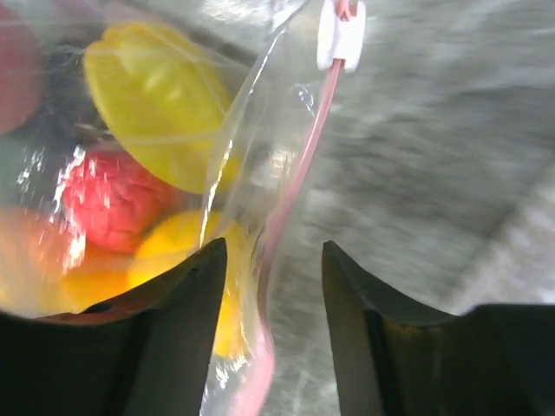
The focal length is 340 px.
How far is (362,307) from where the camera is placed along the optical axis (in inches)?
3.03

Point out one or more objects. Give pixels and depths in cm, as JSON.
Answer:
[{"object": "zipper strip", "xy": [290, 186], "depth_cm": 20.9}, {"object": "white slider", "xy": [340, 35], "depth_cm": 17.3}]

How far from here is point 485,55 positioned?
158 mm

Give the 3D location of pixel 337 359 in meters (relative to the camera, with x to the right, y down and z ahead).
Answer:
(0.016, 0.047, 0.104)

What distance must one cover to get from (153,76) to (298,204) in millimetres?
107

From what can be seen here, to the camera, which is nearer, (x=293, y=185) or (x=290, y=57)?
(x=290, y=57)

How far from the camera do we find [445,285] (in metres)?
0.20

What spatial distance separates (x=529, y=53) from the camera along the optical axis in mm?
152

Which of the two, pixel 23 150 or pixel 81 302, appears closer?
pixel 81 302

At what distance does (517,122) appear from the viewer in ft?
0.54

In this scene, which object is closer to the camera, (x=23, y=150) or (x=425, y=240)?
(x=425, y=240)

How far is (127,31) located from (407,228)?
178 millimetres

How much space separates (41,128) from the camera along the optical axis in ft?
0.78

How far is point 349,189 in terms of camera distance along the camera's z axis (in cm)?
20.0

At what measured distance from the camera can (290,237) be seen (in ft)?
0.73

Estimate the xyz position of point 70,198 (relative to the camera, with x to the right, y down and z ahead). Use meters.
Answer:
(-0.124, -0.005, 0.196)

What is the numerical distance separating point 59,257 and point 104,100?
0.360 ft

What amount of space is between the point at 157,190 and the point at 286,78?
9.6 cm
